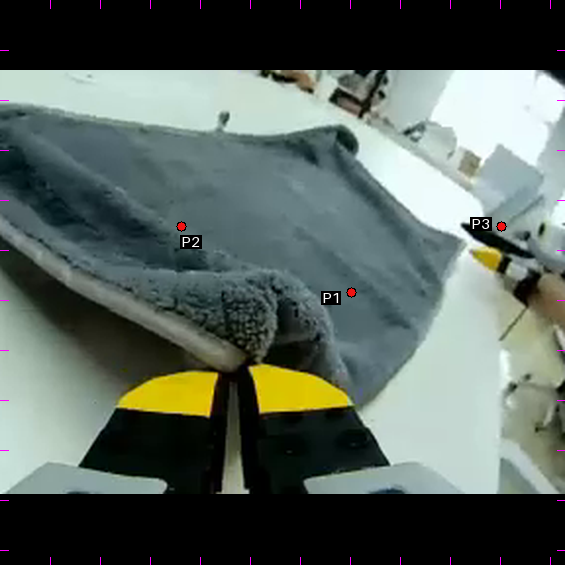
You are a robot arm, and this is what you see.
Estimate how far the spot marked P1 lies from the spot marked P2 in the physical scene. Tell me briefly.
145mm or so.
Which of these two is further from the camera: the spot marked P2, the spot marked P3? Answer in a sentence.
It's the spot marked P3.
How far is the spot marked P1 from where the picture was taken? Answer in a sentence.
That's 332mm.
